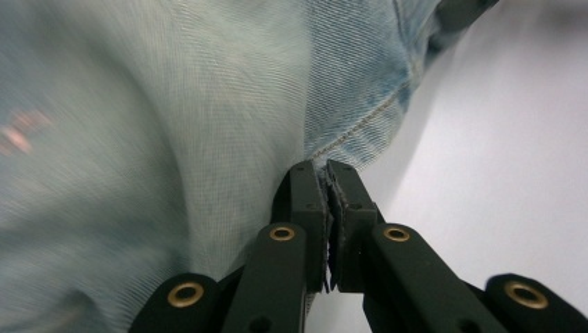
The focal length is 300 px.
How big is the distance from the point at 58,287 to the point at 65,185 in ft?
0.11

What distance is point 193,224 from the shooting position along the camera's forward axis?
92 millimetres

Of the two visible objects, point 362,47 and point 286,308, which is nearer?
point 286,308

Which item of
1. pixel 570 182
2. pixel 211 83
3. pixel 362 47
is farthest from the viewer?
pixel 570 182

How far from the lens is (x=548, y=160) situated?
166mm

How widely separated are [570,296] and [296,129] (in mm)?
140

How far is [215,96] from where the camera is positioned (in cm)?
9.0

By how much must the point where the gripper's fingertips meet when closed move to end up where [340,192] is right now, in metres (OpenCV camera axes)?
(0.004, 0.000, -0.026)

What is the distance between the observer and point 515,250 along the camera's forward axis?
0.14 m

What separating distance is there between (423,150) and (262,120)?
0.11 meters

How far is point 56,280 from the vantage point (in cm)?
9.7

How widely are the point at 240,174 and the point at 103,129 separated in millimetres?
55

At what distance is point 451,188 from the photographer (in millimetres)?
156

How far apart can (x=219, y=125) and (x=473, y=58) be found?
19.8 cm

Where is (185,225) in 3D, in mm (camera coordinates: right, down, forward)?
(-42, 23, 115)

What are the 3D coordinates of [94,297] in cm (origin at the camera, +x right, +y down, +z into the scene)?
(-6.4, 4.2, 9.6)

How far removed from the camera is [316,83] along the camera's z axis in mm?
119

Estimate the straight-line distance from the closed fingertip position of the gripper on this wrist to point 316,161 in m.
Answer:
0.01

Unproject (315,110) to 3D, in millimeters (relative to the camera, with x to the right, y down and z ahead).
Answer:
(9, -23, 122)

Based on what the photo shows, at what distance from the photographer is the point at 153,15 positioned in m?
0.09

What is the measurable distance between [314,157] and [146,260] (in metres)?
0.07

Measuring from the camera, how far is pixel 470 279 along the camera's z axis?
5.23 inches

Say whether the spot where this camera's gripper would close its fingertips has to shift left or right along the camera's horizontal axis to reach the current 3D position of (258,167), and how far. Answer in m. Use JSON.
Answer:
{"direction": "left", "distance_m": 0.021}

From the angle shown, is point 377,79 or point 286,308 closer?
point 286,308

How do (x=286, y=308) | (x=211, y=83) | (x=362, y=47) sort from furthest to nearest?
1. (x=362, y=47)
2. (x=211, y=83)
3. (x=286, y=308)

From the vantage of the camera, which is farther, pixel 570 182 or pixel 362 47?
pixel 570 182

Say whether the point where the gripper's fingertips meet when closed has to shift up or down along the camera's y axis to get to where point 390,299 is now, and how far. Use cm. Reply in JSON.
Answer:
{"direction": "down", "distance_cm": 2.0}
